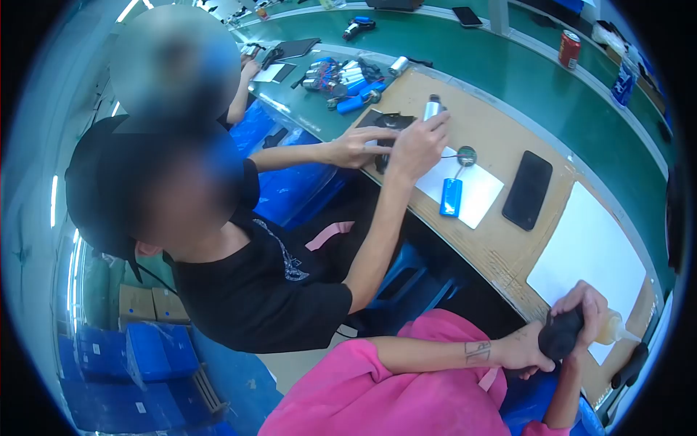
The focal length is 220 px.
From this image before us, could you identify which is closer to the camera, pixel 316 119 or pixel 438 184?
pixel 438 184

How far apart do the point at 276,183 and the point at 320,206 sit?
262 mm

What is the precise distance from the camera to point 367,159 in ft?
1.51

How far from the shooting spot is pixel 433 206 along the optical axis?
38.0 cm

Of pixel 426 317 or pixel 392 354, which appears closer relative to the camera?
pixel 392 354

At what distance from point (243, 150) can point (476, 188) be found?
95.1cm

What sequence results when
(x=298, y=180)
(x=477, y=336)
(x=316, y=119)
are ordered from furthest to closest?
(x=298, y=180) > (x=316, y=119) > (x=477, y=336)

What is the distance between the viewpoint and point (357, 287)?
0.37 metres

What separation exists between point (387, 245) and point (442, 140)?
0.635 ft

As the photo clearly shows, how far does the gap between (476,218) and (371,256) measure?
0.645ft

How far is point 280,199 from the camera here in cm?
76.0

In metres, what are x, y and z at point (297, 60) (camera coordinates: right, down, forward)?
(-0.184, -0.639, 0.734)

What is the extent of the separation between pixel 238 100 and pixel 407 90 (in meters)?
0.70

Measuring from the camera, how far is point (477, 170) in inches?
13.85

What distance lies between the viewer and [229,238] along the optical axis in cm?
35.0

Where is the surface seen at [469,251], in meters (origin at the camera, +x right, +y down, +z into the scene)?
(0.217, 0.058, 0.337)

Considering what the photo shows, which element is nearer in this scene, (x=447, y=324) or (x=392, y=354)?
(x=392, y=354)

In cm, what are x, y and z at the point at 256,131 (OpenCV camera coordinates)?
(-39.5, -38.8, 90.8)

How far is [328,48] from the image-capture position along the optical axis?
0.67 m

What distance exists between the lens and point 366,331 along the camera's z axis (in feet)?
2.98

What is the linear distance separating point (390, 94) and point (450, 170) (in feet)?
0.84

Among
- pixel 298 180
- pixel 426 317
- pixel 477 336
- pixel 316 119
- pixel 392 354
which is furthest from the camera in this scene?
pixel 298 180

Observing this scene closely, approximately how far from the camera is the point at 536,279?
0.849 ft
